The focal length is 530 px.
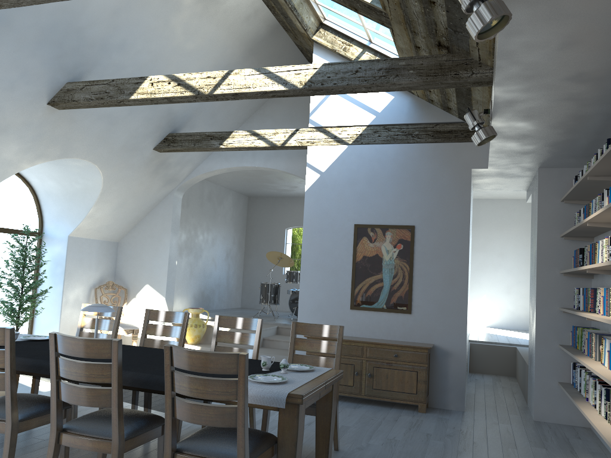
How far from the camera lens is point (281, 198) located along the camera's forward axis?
1384cm

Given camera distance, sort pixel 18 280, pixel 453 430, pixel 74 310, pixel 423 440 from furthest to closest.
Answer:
pixel 74 310
pixel 18 280
pixel 453 430
pixel 423 440

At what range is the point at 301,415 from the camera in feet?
9.99

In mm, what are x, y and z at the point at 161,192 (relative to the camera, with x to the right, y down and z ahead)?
(-2368, -603, 8694)

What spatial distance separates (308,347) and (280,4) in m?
4.07

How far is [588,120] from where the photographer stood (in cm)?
423

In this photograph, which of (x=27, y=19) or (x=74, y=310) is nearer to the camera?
(x=27, y=19)

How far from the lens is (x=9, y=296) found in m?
7.34

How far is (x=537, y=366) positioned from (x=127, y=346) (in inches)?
168

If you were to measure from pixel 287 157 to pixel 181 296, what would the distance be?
14.5 feet

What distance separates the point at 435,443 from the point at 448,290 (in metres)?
1.93

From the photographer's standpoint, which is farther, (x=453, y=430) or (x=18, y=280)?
(x=18, y=280)

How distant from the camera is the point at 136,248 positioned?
899 cm

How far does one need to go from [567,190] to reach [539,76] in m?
2.86

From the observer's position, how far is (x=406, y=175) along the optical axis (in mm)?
6415

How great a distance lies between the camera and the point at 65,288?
7.97 meters

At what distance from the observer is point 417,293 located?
6.23 m

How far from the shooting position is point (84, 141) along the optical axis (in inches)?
259

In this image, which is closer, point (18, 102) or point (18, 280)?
point (18, 102)

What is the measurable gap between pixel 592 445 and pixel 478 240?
7627 mm

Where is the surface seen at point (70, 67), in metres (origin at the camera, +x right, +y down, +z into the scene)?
(-2.46, -1.70, 5.54)

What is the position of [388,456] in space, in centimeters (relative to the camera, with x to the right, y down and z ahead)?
(66, 183, 426)

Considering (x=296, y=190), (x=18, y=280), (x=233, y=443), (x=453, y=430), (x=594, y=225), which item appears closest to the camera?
(x=233, y=443)
